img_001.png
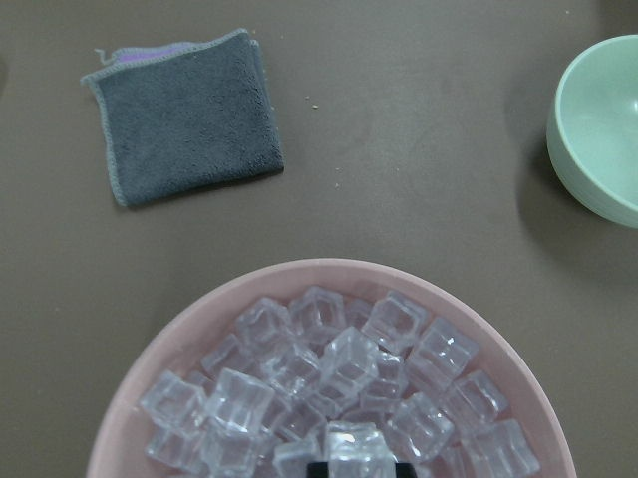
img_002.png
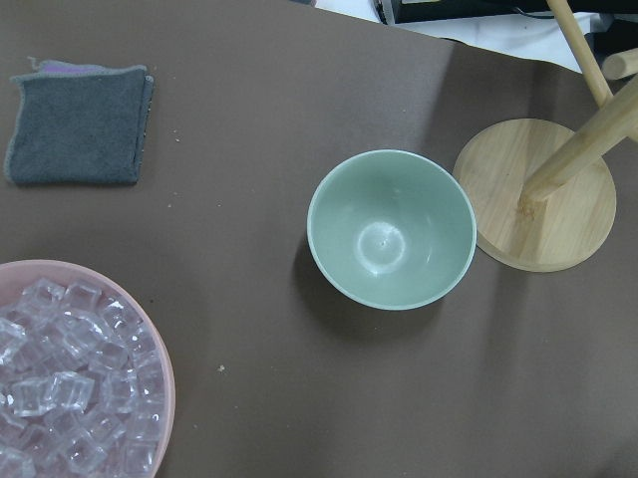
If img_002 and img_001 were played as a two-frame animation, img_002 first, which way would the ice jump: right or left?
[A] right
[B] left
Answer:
[A]
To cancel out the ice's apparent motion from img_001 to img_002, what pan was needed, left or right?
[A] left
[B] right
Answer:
[A]
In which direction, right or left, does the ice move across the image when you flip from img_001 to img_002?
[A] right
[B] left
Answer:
[B]
